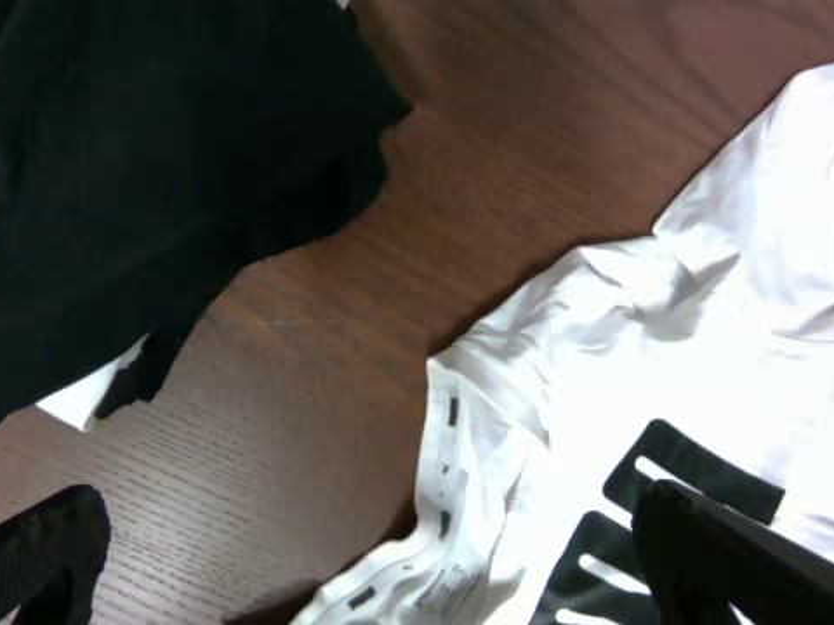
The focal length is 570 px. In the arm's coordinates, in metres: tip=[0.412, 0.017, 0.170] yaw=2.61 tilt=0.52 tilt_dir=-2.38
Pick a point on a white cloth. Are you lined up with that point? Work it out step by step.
White cloth: pixel (728, 327)
Going straight down, the gripper lands at: (312, 397)
Offset right in the image ≈ 0.218 m
Offset up in the image ≈ 0.036 m
Image right, in the arm's axes = (cos(yaw), sin(yaw)) = (cos(2.61), sin(2.61)) = (-0.862, 0.507)
Image up, in the arm's axes = (-sin(yaw), cos(yaw)) = (-0.507, -0.862)
Move = offset right * image right + offset up * image up = 0.218 * (-0.862, 0.507) + 0.036 * (-0.507, -0.862) = (-0.206, 0.079) m
Target = tip + move = (0.412, 0.017) + (-0.206, 0.079) = (0.206, 0.096) m
Distance to move = sqrt((-0.206)^2 + 0.079^2) = 0.221 m
Lined up (within 0.02 m)? 0.221 >= 0.02, so no
